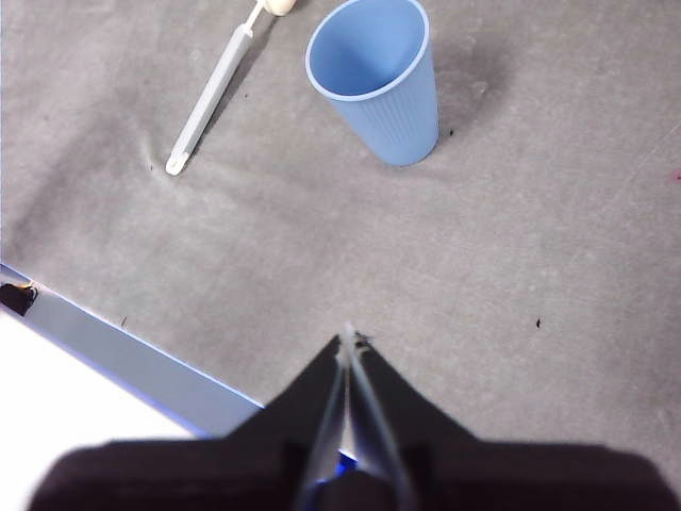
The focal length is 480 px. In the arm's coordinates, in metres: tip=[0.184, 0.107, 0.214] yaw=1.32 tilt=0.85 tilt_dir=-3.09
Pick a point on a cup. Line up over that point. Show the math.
Cup: pixel (367, 58)
Where the gripper would land: (446, 421)
Error right in the image ≈ -0.031 m
Error up in the image ≈ 0.251 m
Image right, in the arm's axes = (cos(yaw), sin(yaw)) = (cos(1.32), sin(1.32)) = (0.248, 0.969)
Image up, in the arm's axes = (-sin(yaw), cos(yaw)) = (-0.969, 0.248)
Move = error right × image right + error up × image up = -0.031 × (0.248, 0.969) + 0.251 × (-0.969, 0.248) = (-0.251, 0.032) m
Goal = tip + move = (0.184, 0.107) + (-0.251, 0.032) = (-0.067, 0.139) m
Length of the move = √((-0.251)² + 0.032²) = 0.253 m
Lined up before moving (within 0.02 m)? 0.253 ≥ 0.02, so no
